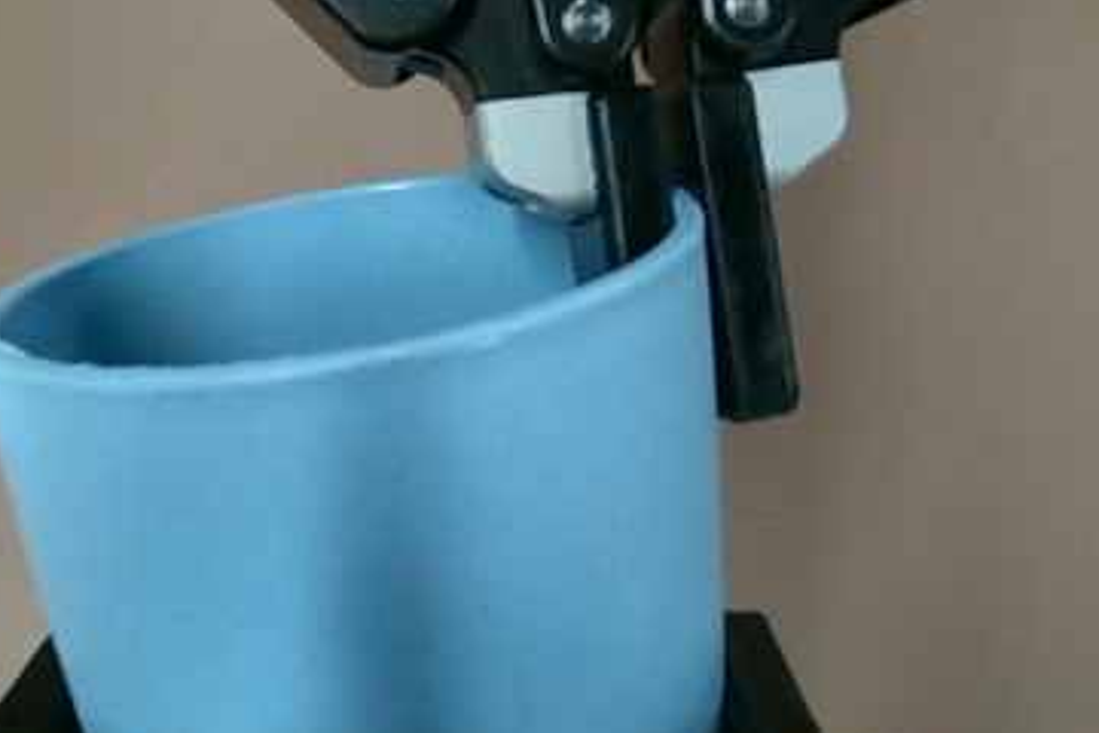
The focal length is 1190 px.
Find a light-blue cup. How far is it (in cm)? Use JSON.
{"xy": [361, 477], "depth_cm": 9.4}
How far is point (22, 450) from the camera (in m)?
0.103
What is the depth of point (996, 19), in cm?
64.6
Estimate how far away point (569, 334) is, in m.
0.098
